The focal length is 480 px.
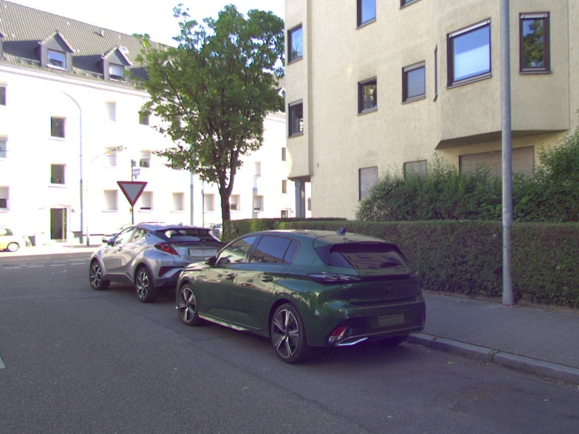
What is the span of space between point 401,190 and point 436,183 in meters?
1.33

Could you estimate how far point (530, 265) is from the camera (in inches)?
284

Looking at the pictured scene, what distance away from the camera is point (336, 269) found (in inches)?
193

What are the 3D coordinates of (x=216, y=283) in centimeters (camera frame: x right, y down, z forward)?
(-96, 87, 660)

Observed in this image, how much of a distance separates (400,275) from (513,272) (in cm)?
495

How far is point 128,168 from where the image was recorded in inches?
1410

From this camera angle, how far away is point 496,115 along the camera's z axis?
9894 millimetres

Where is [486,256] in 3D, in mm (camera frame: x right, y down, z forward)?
(3404, 665, 7906)

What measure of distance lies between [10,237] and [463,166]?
84.5 ft

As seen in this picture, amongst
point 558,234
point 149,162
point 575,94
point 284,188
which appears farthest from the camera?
point 284,188

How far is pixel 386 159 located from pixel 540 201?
6.22 m

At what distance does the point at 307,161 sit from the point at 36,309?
10128mm

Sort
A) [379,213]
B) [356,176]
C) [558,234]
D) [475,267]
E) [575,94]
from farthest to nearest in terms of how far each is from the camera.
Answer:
[356,176] > [379,213] > [575,94] > [475,267] > [558,234]

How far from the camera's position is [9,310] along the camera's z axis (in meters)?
9.03

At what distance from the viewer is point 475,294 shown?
8108 millimetres

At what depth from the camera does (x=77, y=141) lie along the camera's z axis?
33630 millimetres

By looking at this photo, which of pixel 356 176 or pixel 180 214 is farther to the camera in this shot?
pixel 180 214

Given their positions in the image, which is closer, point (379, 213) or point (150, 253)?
point (150, 253)

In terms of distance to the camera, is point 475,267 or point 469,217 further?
point 469,217

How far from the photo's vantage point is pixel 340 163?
15767 mm

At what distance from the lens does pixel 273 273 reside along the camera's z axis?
5462 mm

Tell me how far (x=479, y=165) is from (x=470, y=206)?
115cm

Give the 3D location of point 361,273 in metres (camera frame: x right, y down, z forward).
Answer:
(0.76, 0.57, 4.91)
